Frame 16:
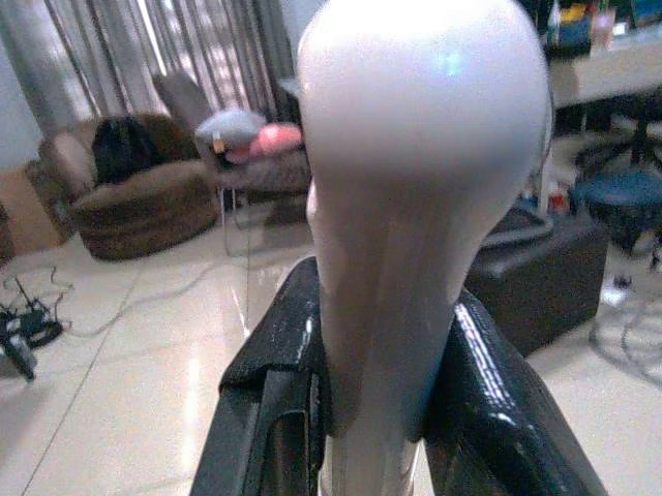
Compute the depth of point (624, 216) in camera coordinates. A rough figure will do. 107 cm
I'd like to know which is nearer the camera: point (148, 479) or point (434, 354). Point (434, 354)
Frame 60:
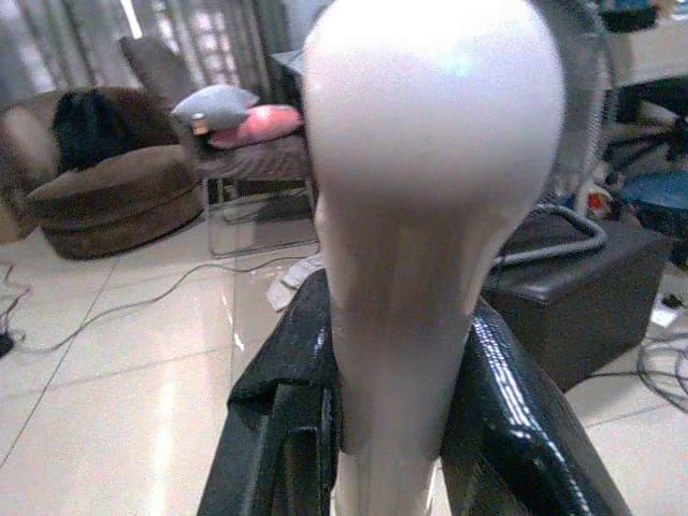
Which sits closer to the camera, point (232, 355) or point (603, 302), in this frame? Point (603, 302)
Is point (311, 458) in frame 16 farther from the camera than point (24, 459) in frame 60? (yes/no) No
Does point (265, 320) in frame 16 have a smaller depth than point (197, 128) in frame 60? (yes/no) Yes
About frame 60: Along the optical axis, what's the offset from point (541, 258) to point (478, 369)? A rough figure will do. -76 cm
